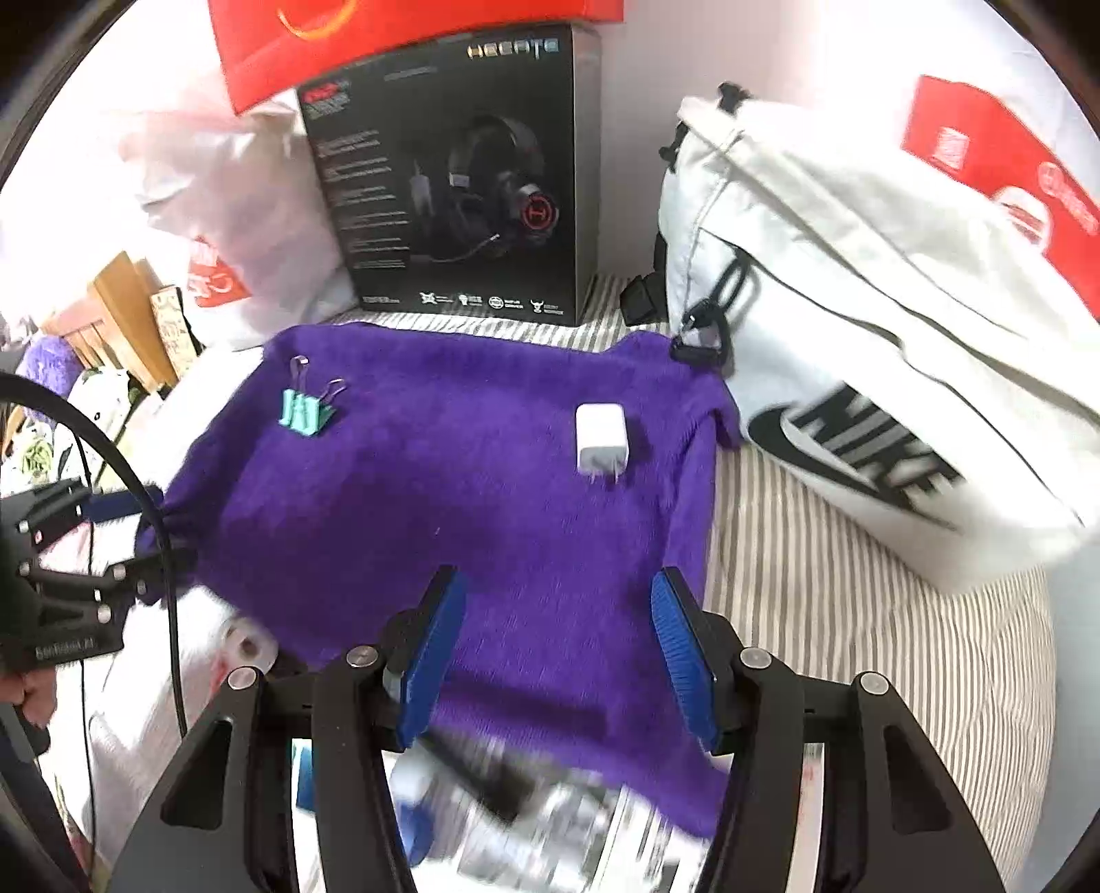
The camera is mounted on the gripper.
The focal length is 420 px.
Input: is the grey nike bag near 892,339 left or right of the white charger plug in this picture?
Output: right
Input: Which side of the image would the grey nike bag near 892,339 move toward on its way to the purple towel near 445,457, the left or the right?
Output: left
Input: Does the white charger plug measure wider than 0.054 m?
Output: no
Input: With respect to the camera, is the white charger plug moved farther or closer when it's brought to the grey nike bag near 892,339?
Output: closer
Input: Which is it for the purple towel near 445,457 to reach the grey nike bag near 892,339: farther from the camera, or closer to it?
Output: closer
